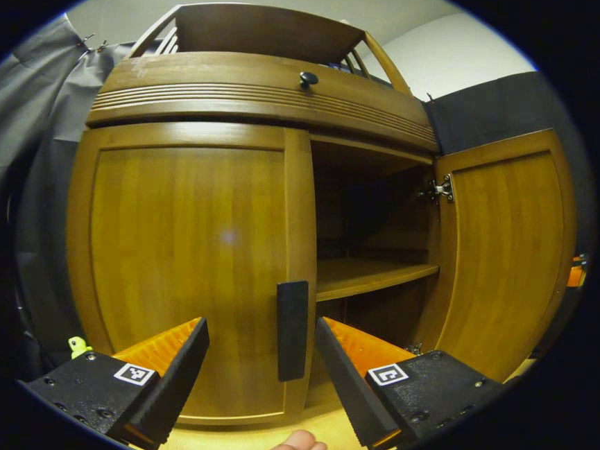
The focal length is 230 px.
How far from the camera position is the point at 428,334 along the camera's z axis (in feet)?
1.09

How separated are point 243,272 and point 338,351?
0.13 meters

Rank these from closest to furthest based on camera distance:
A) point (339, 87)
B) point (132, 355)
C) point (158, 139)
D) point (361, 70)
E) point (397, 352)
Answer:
1. point (132, 355)
2. point (397, 352)
3. point (158, 139)
4. point (339, 87)
5. point (361, 70)

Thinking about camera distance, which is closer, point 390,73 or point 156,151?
point 156,151

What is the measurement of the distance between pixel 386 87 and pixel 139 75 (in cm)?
38.7

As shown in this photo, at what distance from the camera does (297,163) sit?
0.23m

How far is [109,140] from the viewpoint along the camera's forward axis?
0.14 metres

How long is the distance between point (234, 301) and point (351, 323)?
0.53 m

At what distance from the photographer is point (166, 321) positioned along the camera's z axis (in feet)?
0.55

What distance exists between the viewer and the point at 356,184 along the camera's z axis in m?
0.56

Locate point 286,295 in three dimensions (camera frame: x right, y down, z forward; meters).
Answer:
(-0.011, 0.074, 0.198)

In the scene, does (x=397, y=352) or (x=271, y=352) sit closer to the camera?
(x=397, y=352)

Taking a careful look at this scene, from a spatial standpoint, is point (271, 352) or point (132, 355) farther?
point (271, 352)

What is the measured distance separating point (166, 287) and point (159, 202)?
0.09 meters

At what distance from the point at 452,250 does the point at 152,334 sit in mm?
437

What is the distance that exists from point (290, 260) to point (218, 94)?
0.22m

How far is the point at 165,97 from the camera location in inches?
6.72

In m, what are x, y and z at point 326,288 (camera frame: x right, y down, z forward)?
(0.034, 0.089, 0.263)

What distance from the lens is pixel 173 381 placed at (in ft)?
0.20

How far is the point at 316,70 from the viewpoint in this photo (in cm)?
25.1

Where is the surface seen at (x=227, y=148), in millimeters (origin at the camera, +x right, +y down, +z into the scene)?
(-70, -87, 199)

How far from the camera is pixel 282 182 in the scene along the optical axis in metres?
0.22

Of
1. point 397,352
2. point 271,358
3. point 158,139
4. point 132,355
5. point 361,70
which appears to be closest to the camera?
point 132,355
